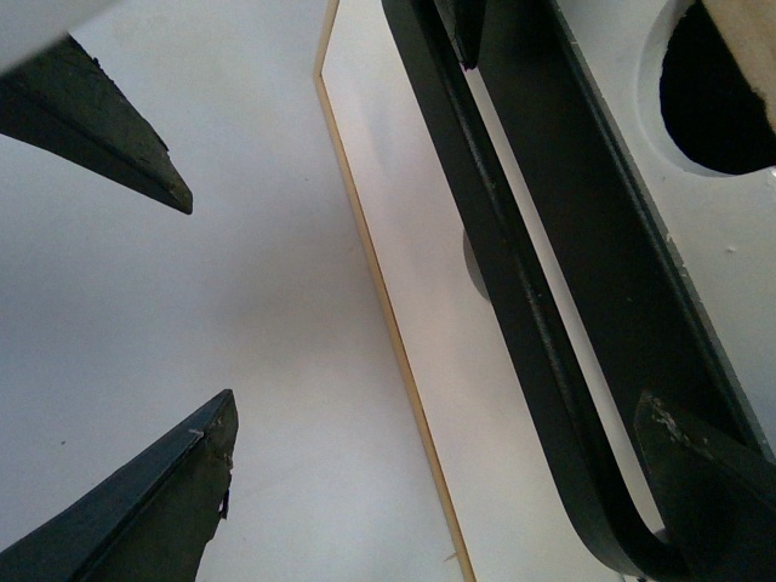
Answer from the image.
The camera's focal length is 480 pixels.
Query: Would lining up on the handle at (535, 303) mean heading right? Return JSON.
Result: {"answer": true}
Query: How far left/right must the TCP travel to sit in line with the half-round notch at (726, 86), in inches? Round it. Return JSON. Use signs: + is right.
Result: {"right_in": 2}
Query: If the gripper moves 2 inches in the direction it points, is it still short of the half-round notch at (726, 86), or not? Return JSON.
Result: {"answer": false}
